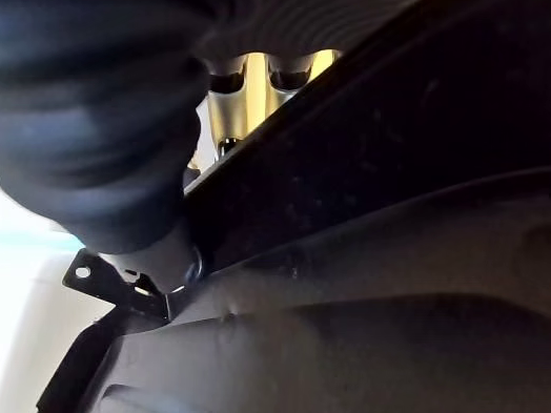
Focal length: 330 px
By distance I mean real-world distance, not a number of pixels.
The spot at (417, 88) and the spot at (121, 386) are 174 millimeters apart.
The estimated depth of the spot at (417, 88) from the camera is 67 millimeters.
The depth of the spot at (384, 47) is 66 millimeters.
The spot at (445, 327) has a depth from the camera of 69 millimeters.
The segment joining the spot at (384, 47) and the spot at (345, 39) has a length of 12 millimeters.
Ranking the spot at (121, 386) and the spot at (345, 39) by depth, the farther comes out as the spot at (121, 386).
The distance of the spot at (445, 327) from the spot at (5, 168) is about 92 millimeters.
